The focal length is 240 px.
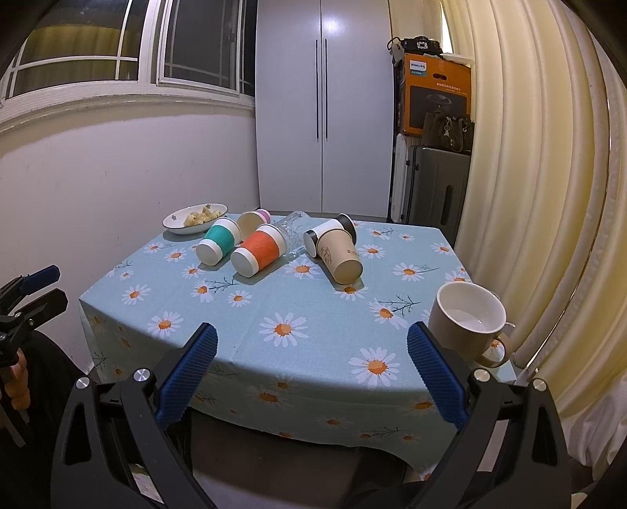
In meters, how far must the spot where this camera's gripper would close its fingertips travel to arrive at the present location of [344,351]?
0.174

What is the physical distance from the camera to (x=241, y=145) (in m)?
1.502

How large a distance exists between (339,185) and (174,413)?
1.761 meters

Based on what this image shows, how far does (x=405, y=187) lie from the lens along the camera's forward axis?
4.457 feet

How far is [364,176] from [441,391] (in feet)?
5.647

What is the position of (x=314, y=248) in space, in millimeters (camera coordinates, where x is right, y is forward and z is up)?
(8, 456, 22)

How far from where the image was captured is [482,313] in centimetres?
25.4

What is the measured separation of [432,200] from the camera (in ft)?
3.709

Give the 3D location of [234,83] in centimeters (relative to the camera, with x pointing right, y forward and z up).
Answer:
(-51.3, 124.1, 119.1)

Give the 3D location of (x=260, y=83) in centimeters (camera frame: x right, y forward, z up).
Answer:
(-36.9, 140.0, 131.0)

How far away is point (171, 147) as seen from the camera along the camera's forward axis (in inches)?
34.34

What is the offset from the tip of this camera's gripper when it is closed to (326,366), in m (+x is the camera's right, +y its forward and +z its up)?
(0.017, 0.131, -0.087)

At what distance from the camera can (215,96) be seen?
1.067 meters

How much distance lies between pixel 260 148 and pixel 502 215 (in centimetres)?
164.7

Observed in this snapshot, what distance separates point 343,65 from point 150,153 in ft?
4.449

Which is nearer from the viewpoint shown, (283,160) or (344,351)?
(344,351)

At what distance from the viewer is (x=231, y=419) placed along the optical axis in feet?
1.237

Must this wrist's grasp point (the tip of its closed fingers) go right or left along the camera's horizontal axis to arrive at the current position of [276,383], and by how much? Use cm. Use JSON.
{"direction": "left", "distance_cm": 4.2}

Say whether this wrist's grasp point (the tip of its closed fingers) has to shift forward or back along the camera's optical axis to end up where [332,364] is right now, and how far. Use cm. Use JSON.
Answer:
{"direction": "forward", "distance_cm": 13.3}

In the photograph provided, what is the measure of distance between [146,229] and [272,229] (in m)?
0.718

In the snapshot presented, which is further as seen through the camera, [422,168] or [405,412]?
[422,168]

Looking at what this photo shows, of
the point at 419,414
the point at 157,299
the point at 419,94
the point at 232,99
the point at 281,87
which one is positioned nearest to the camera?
the point at 419,414

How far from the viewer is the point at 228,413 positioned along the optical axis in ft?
1.178

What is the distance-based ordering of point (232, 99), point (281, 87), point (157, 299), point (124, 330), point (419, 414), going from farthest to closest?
point (281, 87) → point (232, 99) → point (157, 299) → point (124, 330) → point (419, 414)

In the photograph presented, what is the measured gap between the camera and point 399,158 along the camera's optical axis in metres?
1.402

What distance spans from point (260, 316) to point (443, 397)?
11.63 inches

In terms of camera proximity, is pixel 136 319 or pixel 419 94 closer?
pixel 136 319
